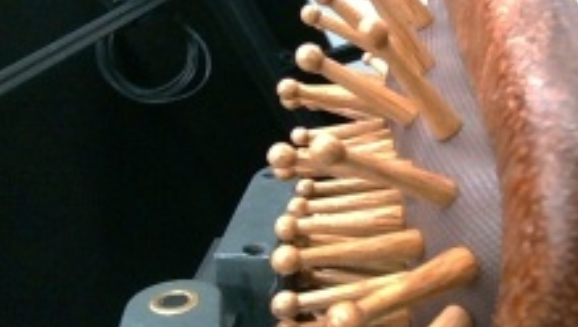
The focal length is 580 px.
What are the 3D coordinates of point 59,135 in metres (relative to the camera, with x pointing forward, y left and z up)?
(1.315, 0.487, 0.059)

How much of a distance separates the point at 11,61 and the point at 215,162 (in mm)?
513

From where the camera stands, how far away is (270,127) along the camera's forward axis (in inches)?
63.89

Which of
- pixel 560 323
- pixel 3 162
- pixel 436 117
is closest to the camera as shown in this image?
pixel 560 323

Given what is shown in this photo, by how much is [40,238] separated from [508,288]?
1335 millimetres

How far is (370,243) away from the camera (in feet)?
0.272

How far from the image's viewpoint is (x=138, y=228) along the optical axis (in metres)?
1.413

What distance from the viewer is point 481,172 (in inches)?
2.90

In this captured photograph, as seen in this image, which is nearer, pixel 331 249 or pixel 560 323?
pixel 560 323

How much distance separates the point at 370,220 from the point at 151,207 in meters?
1.396

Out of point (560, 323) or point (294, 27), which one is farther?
point (294, 27)

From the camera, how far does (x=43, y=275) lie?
49.99 inches

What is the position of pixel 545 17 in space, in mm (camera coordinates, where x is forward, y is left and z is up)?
(63, -30, 17)

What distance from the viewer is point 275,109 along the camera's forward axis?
4.986 feet

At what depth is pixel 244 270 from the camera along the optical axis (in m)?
0.084

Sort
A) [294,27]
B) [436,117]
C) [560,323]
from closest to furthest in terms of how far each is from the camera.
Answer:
[560,323], [436,117], [294,27]

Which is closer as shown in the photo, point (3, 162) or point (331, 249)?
point (331, 249)

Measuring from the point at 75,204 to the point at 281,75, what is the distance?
56.6cm

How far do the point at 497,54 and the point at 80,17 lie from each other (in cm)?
139.1

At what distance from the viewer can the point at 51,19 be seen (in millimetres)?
1297

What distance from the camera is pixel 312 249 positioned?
0.085 metres

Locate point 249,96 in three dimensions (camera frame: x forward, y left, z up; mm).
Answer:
(1583, 100, 182)

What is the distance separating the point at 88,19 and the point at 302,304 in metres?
1.382
